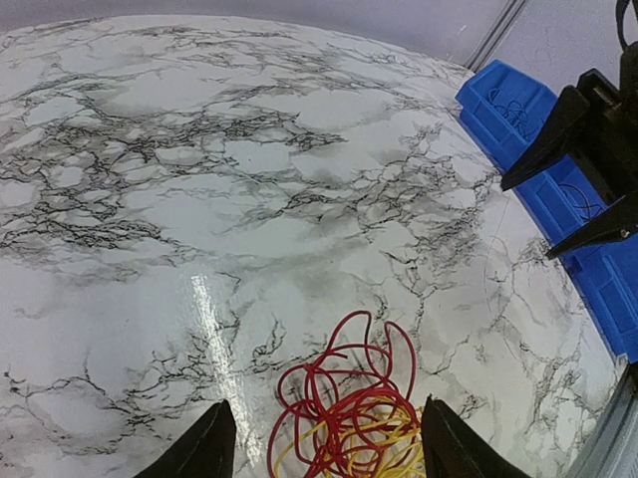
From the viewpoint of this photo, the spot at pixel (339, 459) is 158 millimeters away.
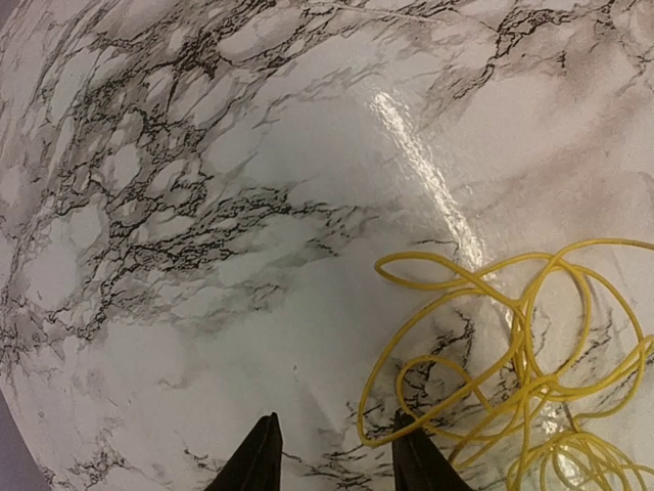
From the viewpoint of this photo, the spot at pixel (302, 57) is 121 millimeters away.
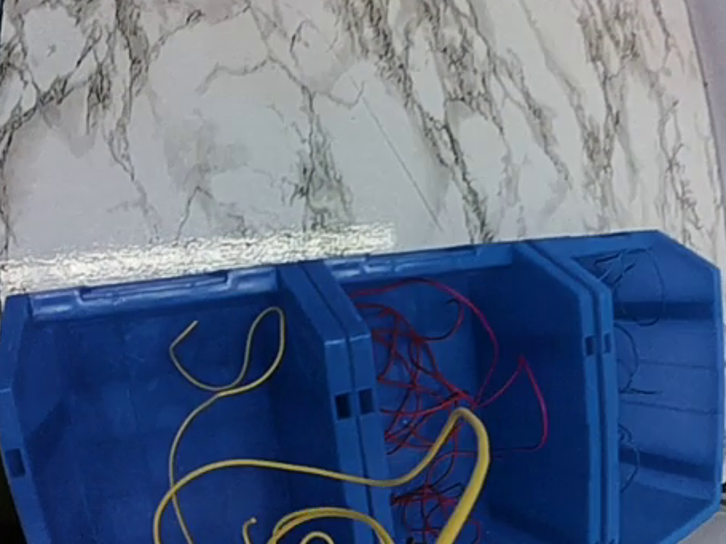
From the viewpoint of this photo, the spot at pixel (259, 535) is 321 millimeters away.
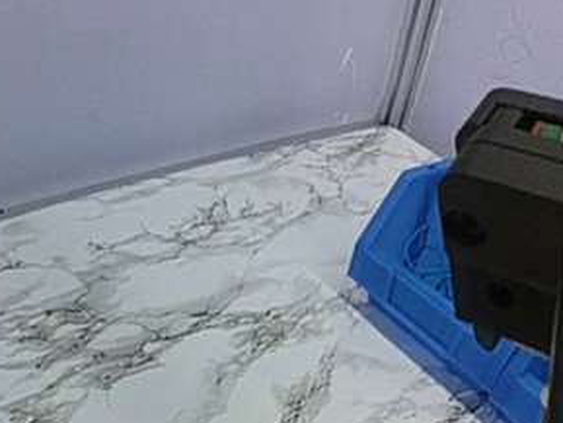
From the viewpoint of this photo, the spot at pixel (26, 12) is 508 millimeters away.
